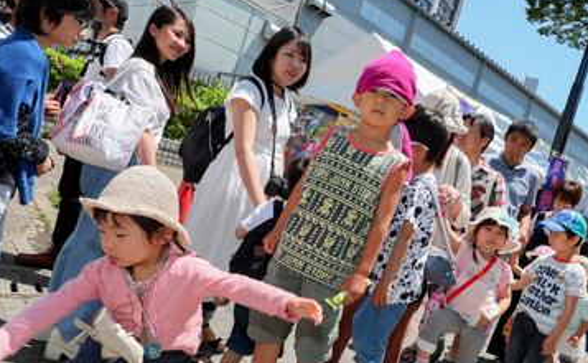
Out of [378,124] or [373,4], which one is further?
[373,4]

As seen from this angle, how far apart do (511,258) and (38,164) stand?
125 inches

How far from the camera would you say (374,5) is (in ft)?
72.9

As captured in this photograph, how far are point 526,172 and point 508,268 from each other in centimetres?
146

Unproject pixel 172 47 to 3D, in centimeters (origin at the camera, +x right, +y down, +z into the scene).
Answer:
(-64, -73, 306)

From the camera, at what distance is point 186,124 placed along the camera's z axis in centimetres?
1168

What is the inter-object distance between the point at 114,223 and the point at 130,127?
3.54 feet

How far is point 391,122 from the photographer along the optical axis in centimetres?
219

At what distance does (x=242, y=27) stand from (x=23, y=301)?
17.0 meters

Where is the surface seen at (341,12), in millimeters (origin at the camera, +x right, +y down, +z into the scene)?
(2069, -6907, 21570)

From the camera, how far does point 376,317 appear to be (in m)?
2.45

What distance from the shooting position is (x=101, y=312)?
1.76 metres

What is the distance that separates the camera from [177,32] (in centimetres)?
307

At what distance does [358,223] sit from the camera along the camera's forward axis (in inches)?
86.7

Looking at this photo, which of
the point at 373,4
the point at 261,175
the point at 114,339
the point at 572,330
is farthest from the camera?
the point at 373,4

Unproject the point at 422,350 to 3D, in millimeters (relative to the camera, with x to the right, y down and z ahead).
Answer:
(804, 1056, 3105)

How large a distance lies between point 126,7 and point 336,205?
2.90 metres

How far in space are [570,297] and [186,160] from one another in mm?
2536

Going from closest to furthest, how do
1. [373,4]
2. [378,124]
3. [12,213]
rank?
[378,124]
[12,213]
[373,4]

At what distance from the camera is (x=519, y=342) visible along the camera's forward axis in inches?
123

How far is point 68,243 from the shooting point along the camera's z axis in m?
3.02

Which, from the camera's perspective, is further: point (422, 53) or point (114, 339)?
point (422, 53)

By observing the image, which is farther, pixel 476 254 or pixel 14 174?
pixel 476 254
